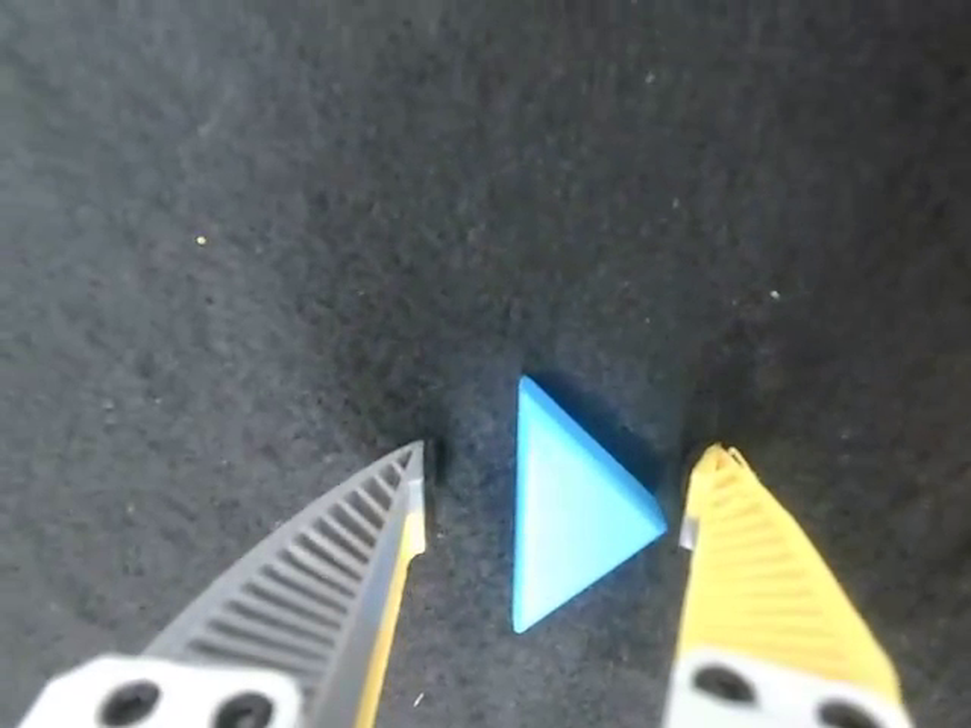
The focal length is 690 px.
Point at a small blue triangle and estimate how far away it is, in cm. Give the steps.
Location: (577, 510)
Opposite edges: (515, 504), (662, 508)
Apparent span = sqrt((662 - 515)**2 + (508 - 504)**2) = 147 px
Real span ~ 2.4 cm
Distance from the camera = focal length * real span / apparent span = 690 * 2.4 / 147 = 11.3 cm
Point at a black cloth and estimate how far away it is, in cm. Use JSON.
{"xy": [229, 182], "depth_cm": 9.1}
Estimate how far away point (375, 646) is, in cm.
8.9
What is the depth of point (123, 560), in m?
0.120
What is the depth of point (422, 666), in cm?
13.1
